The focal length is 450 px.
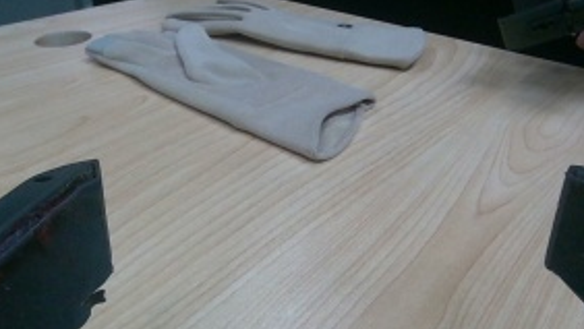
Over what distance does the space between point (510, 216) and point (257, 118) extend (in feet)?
0.502

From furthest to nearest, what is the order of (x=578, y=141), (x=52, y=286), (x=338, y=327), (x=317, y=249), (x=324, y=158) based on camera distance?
(x=578, y=141) > (x=324, y=158) > (x=317, y=249) > (x=338, y=327) > (x=52, y=286)

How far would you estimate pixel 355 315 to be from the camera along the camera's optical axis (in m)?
0.160

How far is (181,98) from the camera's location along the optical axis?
1.011 feet

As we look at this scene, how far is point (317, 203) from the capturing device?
21.3cm

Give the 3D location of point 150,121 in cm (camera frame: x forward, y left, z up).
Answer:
(28.1, 8.9, 2.7)

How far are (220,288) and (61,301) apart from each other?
0.101 metres

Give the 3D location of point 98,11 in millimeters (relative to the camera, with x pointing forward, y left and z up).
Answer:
(495, 216, 171)

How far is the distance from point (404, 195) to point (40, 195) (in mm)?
177

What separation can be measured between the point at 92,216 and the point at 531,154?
0.245 metres

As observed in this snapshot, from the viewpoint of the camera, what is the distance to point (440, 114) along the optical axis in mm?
294

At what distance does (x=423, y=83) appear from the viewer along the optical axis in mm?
335

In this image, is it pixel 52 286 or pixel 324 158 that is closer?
pixel 52 286

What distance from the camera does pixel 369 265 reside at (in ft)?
0.593

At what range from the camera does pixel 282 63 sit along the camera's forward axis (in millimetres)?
369

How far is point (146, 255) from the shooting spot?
0.183m

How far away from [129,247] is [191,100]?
14.2 cm

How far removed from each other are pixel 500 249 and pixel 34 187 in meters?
0.177

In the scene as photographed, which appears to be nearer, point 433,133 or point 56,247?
point 56,247

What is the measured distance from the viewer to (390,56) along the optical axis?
14.05 inches

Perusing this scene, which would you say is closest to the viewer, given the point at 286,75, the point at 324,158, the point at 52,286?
the point at 52,286

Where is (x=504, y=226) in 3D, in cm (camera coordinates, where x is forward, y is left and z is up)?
(20.3, -9.5, -2.8)

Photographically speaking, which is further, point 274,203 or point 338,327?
point 274,203
